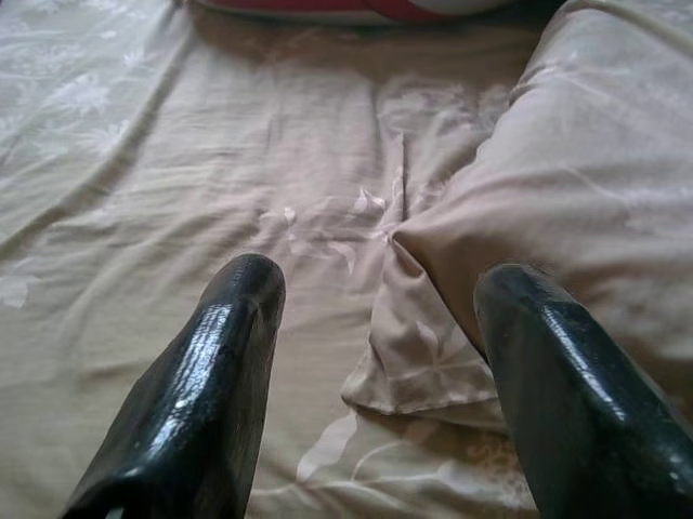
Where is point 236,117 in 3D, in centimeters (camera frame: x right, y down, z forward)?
(-13.1, -17.0, 51.9)

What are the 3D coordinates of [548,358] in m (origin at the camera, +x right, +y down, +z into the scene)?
(0.033, 0.016, 0.070)

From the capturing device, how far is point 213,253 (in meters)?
0.388

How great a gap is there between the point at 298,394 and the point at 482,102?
0.444 m

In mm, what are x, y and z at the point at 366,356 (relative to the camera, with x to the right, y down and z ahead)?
(15, 72, 326)

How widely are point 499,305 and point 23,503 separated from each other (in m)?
0.324

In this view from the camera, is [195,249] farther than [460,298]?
Yes

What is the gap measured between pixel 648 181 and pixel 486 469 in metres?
0.230

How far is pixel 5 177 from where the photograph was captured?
0.439 meters

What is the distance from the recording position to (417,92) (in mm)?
566

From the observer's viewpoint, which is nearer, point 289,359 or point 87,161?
point 289,359

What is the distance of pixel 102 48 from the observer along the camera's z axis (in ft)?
1.993

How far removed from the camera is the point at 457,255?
29.1cm

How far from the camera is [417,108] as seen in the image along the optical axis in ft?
1.787

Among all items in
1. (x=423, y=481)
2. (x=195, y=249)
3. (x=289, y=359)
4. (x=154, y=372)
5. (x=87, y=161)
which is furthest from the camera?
(x=87, y=161)

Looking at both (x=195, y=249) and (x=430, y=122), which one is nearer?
(x=195, y=249)

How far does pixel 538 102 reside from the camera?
0.395 m

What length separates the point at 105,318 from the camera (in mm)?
346

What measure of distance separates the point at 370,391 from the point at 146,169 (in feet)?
1.091

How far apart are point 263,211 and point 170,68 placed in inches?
12.02

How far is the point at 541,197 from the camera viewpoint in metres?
0.294

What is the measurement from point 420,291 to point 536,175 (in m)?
0.119

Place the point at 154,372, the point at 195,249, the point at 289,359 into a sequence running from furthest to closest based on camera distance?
the point at 195,249
the point at 289,359
the point at 154,372
